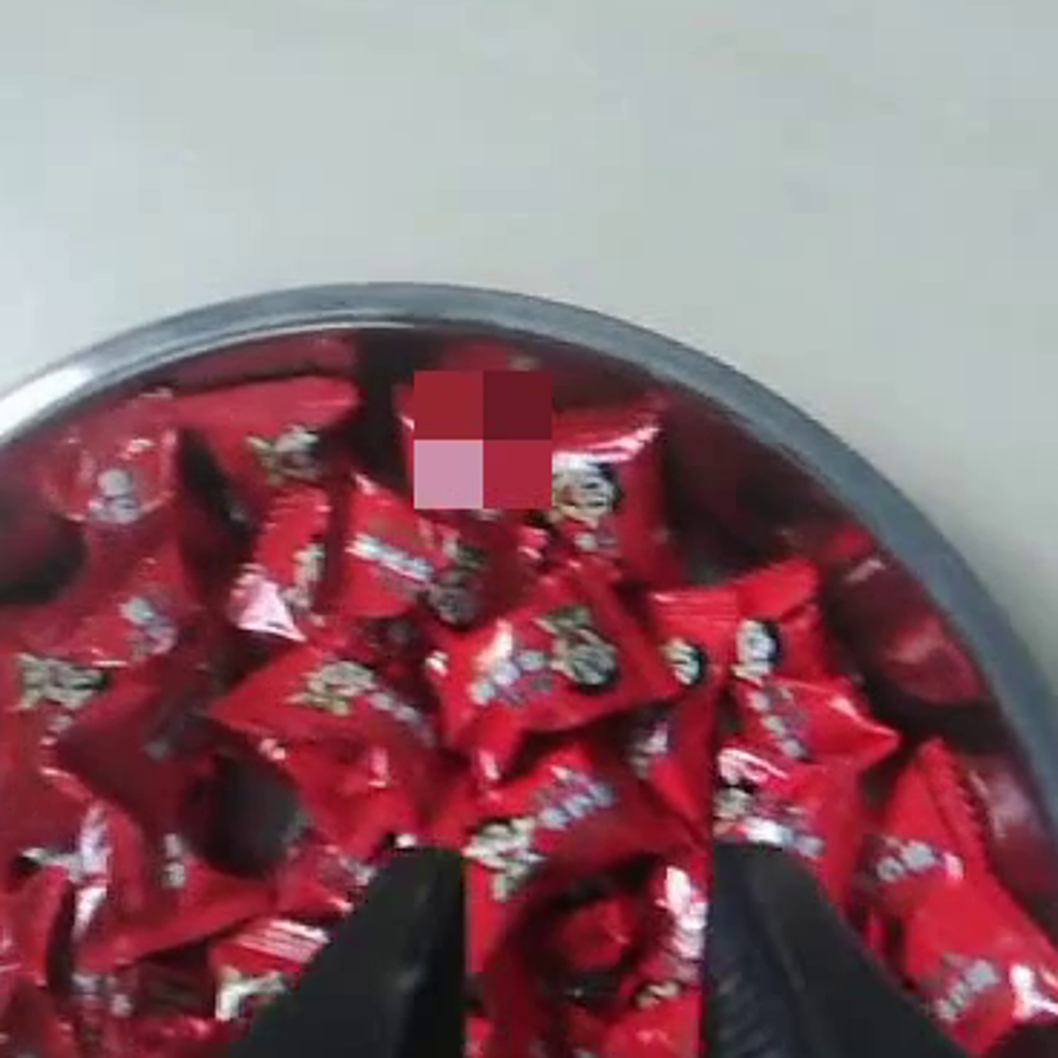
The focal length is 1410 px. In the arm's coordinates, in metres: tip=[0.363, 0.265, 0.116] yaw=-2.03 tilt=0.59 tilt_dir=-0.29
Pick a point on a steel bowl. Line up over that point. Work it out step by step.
Steel bowl: pixel (754, 455)
Where the gripper would land: (654, 916)
Gap right in the picture ≈ 0.017 m
Gap up in the picture ≈ 0.076 m
Picture right, in the arm's axes = (cos(yaw), sin(yaw)) = (cos(-2.03), sin(-2.03)) = (-0.443, -0.896)
Picture up, in the arm's axes = (-sin(yaw), cos(yaw)) = (0.896, -0.443)
Move = gap right × picture right + gap up × picture up = 0.017 × (-0.443, -0.896) + 0.076 × (0.896, -0.443) = (0.061, -0.049) m
New position = tip + move = (0.363, 0.265) + (0.061, -0.049) = (0.424, 0.216) m
Distance to move = √(0.061² + (-0.049)²) = 0.078 m
Lined up before the move (within 0.02 m)? 0.078 ≥ 0.02, so no
